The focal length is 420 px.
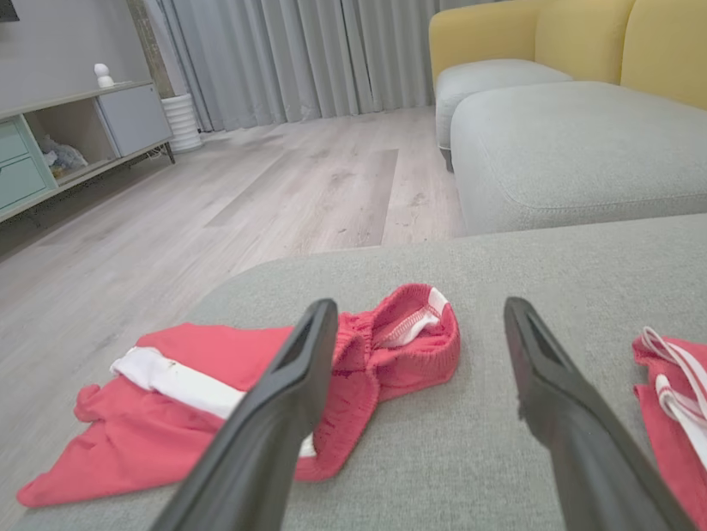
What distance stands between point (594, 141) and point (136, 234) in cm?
168.7

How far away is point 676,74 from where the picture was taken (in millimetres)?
1029

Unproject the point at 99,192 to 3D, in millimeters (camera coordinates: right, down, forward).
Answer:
(-1403, -406, 2559)

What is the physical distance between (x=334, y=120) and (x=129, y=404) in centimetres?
340.8

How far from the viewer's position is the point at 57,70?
2493 mm

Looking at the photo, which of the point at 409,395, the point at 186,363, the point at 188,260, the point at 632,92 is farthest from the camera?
the point at 188,260

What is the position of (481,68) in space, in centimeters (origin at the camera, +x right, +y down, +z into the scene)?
(65.9, -102.0, 211.6)

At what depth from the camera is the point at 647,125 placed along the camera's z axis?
2.404ft

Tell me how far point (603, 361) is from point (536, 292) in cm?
8.6

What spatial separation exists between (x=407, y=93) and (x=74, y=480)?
3.64 metres

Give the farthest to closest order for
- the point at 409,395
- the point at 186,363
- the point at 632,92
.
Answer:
1. the point at 632,92
2. the point at 186,363
3. the point at 409,395

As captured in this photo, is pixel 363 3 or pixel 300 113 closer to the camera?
pixel 363 3

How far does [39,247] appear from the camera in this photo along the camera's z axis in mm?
1897

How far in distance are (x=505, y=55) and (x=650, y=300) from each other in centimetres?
270.7

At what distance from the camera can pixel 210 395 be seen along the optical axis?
0.858ft

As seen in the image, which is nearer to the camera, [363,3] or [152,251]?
[152,251]

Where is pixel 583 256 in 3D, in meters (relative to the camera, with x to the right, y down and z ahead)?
(0.207, -0.009, 0.352)

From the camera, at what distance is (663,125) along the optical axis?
72.1 cm

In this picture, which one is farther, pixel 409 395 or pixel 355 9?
pixel 355 9

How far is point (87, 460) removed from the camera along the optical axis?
277mm

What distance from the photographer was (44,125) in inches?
94.09

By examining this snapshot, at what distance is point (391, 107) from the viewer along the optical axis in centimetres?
356.3

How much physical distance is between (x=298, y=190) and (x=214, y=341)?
1.70 metres
